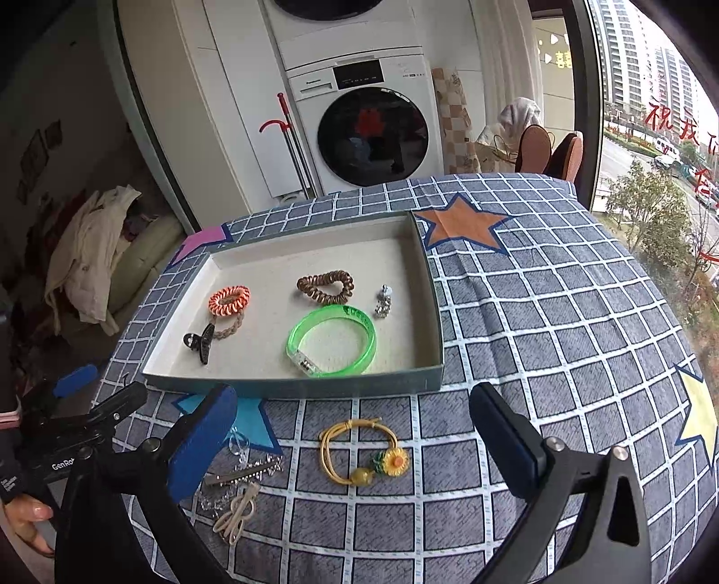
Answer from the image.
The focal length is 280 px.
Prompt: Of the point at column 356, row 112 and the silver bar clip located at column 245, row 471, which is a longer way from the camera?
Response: the point at column 356, row 112

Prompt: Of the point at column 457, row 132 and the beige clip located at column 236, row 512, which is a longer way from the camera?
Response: the point at column 457, row 132

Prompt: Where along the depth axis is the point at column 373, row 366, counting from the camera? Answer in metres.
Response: ~0.214m

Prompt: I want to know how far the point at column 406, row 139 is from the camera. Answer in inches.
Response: ~41.6in

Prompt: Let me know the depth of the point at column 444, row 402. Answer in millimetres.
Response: ~181mm

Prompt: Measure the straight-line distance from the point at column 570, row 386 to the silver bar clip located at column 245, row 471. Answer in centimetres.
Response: ~25.2cm

